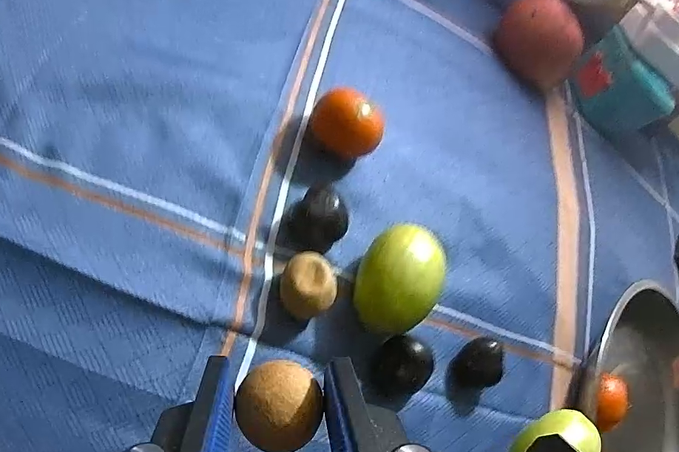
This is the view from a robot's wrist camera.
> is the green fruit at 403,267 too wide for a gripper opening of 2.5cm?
Yes.
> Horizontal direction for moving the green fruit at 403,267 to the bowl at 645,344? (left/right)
Right.
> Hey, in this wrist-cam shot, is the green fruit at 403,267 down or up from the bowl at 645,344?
Up.
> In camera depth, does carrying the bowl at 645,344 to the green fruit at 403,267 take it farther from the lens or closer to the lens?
Closer.
